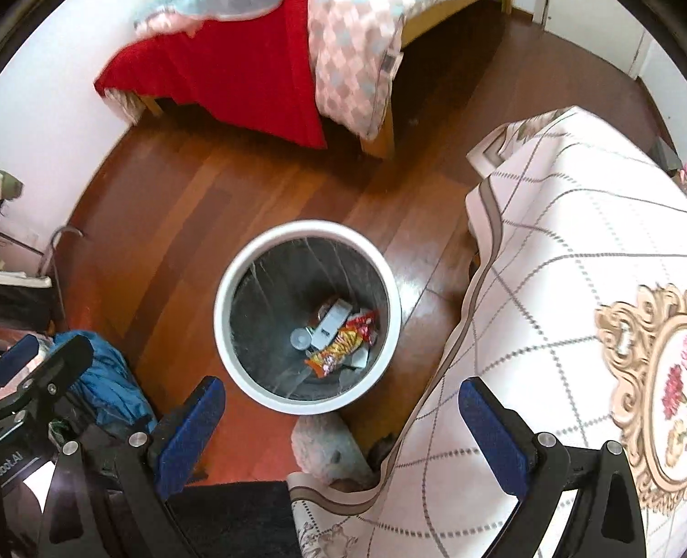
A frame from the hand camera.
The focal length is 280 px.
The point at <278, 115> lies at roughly 630 mm from the camera.
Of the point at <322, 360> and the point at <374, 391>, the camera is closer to the point at <322, 360>.
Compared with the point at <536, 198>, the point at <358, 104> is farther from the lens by 250 mm.
